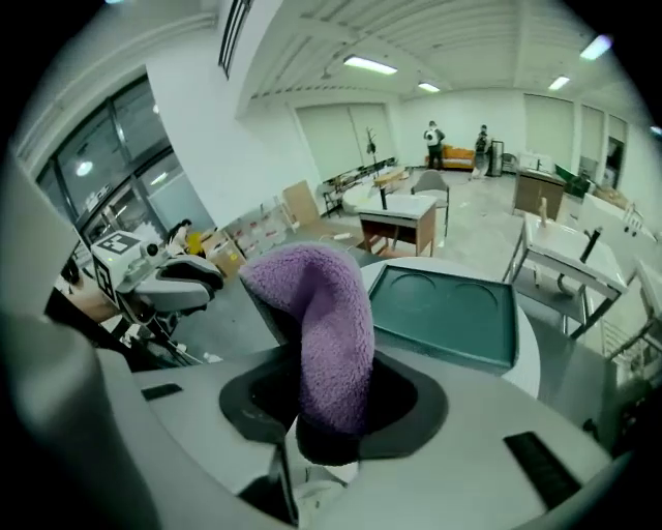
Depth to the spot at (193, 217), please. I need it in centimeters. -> Its depth is about 222.9 cm.
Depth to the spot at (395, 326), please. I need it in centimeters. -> Its depth is about 22.3 cm.
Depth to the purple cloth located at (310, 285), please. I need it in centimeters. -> Its depth is about 8.5 cm.
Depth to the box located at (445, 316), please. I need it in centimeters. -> Its depth is about 20.2 cm.
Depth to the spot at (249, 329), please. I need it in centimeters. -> Its depth is about 133.3 cm.
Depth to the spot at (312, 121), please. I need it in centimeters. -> Its depth is about 277.1 cm.
